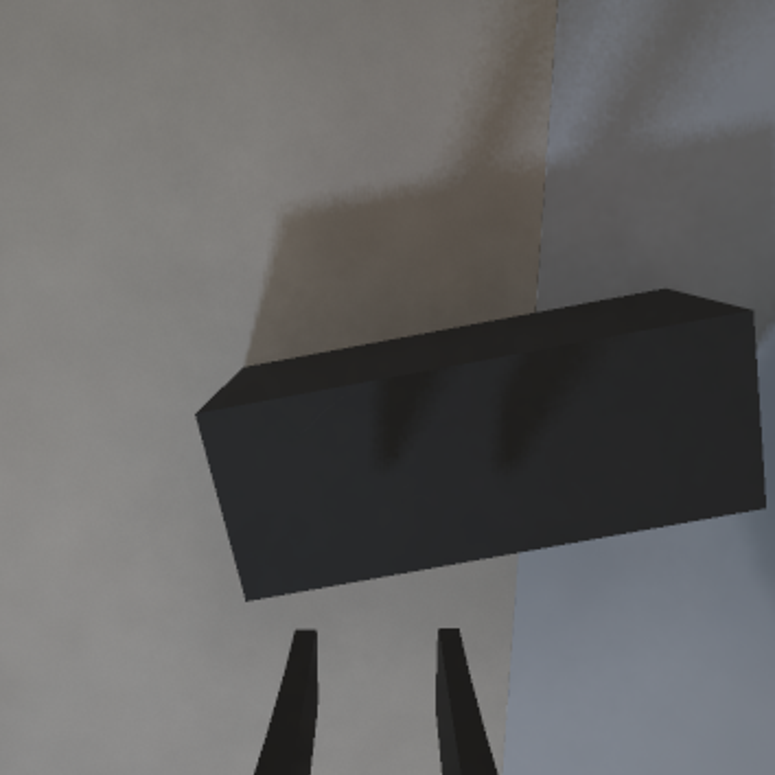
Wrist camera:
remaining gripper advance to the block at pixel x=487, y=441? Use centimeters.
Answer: Roughly 3.8 cm.
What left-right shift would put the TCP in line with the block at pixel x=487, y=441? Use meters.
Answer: Right: 0.025 m.
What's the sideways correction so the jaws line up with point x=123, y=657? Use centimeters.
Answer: Left: 8.4 cm.
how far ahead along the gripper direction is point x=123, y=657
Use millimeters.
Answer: Roughly 90 mm.
